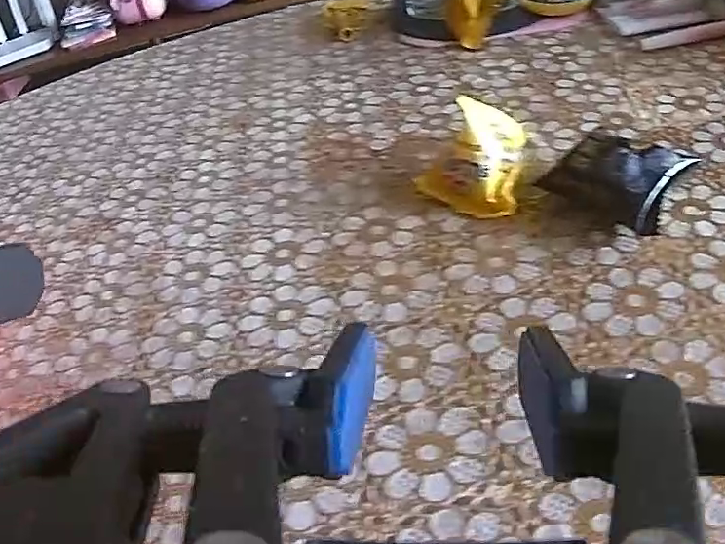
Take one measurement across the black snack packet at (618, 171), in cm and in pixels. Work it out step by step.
Real size ≈ 3.8 cm
Edge pixels: (597, 216), (633, 141)
Size in pixels = sqrt((633 - 597)^2 + (216 - 141)^2) = 83 px
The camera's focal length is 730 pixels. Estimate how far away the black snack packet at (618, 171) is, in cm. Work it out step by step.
Distance from the camera = focal length * real size / size in pixels = 730 * 3.8 / 83 = 33.4 cm
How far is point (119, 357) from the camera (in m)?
0.301
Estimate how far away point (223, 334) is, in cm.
30.6
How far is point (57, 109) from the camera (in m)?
0.552
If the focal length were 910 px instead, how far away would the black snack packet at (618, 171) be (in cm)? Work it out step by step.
Distance from the camera = focal length * real size / size in pixels = 910 * 3.8 / 83 = 41.7 cm
